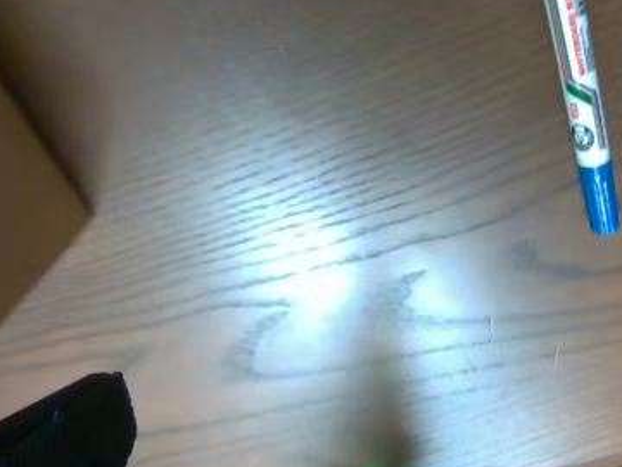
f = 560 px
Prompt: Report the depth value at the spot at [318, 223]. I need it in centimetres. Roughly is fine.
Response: 28 cm

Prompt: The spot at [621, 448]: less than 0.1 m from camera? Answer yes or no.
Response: no

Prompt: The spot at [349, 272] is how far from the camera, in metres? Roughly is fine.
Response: 0.29 m

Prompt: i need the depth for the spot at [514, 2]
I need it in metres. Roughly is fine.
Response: 0.22 m

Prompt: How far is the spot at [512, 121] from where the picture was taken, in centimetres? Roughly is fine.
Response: 25 cm

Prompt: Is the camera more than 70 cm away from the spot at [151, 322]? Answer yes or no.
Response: no

